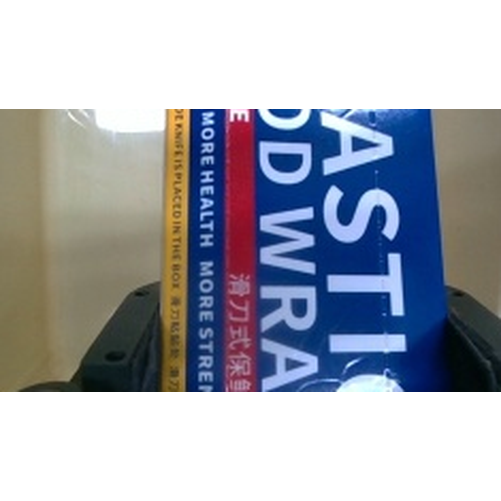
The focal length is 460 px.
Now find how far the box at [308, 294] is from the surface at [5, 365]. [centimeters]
15.3
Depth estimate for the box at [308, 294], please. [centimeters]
8.4
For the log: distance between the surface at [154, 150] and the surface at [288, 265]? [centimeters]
17.5
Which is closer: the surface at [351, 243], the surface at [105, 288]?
surface at [351, 243]
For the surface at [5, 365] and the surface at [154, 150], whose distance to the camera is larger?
surface at [154, 150]
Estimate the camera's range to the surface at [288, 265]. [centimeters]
8.5
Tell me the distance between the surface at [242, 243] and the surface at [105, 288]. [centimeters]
17.9
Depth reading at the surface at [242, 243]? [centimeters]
8.5
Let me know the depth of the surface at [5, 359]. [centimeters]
18.3
